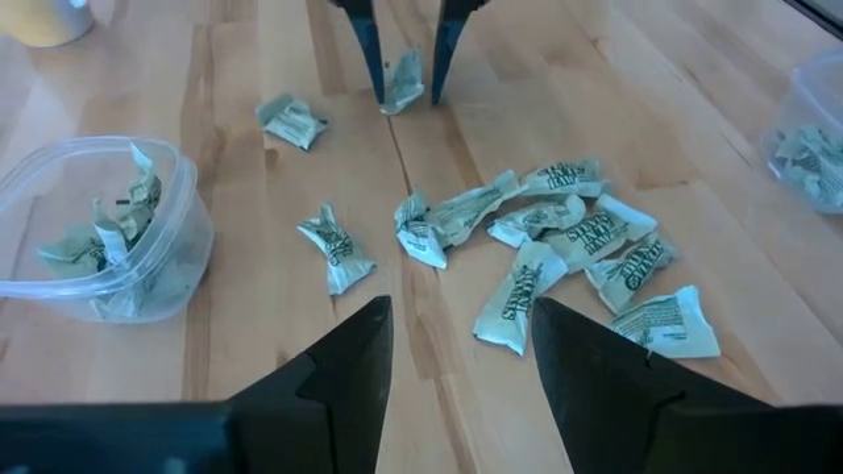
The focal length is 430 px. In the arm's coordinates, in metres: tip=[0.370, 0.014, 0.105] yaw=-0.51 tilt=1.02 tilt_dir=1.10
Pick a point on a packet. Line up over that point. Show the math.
Packet: pixel (540, 269)
Spot straight below the gripper: (463, 423)
Error right in the picture ≈ 0.042 m
Error up in the picture ≈ 0.070 m
Picture right, in the arm's axes = (cos(yaw), sin(yaw)) = (cos(-0.51), sin(-0.51)) = (0.873, -0.488)
Picture up, in the arm's axes = (-sin(yaw), cos(yaw)) = (0.488, 0.873)
Move = error right × picture right + error up × picture up = 0.042 × (0.873, -0.488) + 0.070 × (0.488, 0.873) = (0.071, 0.041) m
Target = tip + move = (0.370, 0.014) + (0.071, 0.041) = (0.441, 0.055) m
Length of the move = √(0.071² + 0.041²) = 0.082 m
Lined up before moving (within 0.02 m)? 0.082 ≥ 0.02, so no
